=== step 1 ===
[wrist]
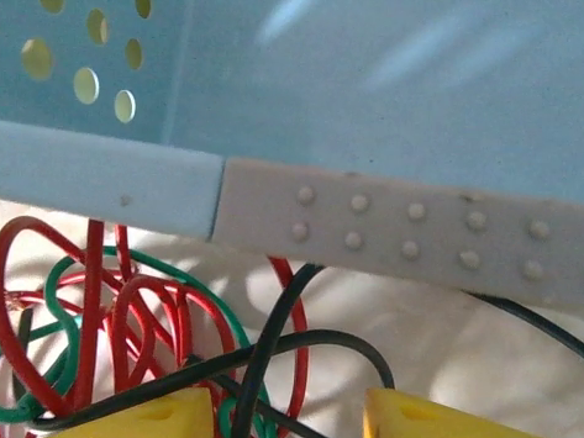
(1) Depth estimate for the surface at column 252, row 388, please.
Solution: ~8.5 cm
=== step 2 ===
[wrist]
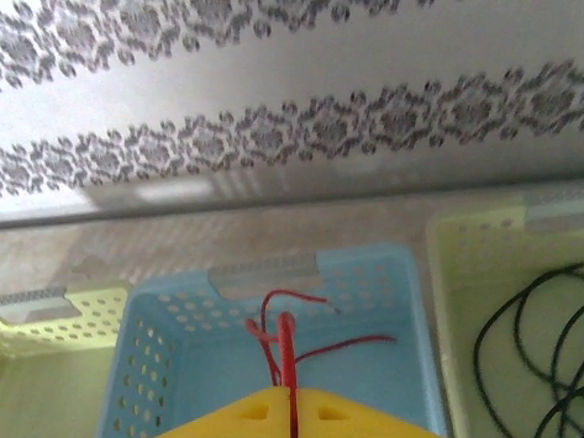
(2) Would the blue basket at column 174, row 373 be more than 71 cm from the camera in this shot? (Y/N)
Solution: N
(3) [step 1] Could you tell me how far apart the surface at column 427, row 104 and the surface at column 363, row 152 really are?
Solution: ~2.2 cm
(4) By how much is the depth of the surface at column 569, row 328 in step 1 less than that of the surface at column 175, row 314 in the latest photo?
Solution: 25.7 cm
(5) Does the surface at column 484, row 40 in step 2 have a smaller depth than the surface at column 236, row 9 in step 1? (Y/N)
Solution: N
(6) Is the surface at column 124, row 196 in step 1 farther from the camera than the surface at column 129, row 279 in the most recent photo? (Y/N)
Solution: N
